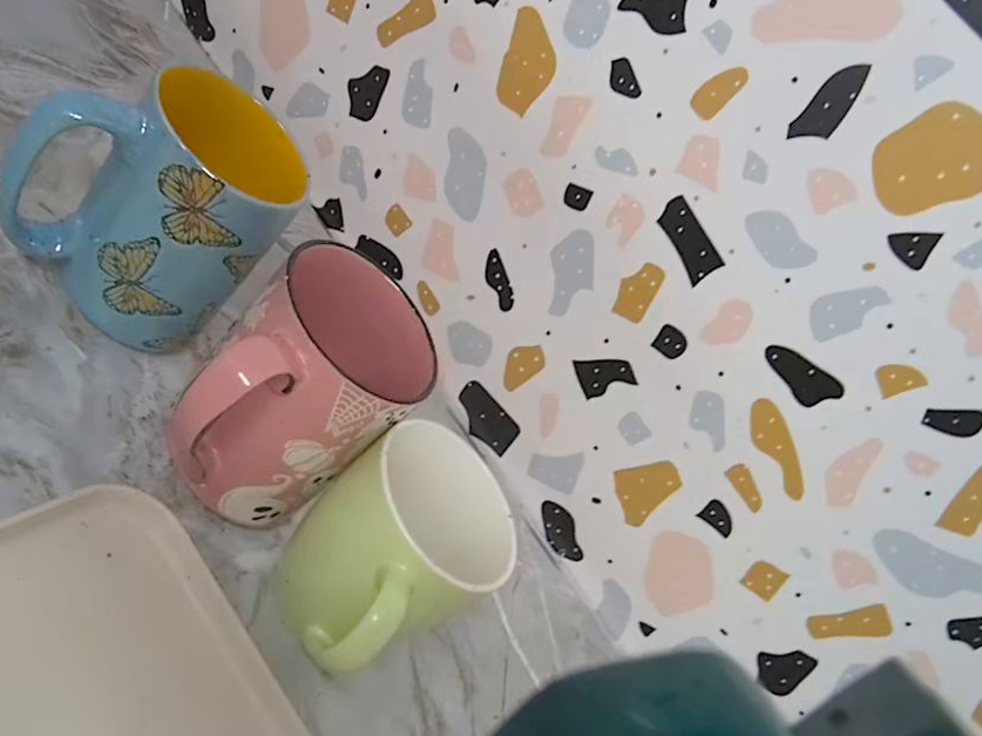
how long is the green mug at 397,545 actually, not in the image
a) 29.0 cm b) 18.6 cm c) 12.0 cm
c) 12.0 cm
How broad is the green mug at 397,545?
a) 7.6 cm b) 4.8 cm c) 3.0 cm d) 12.1 cm
a) 7.6 cm
Find the depth of the blue butterfly mug at 153,204.
a) 20.5 cm b) 35.9 cm
b) 35.9 cm
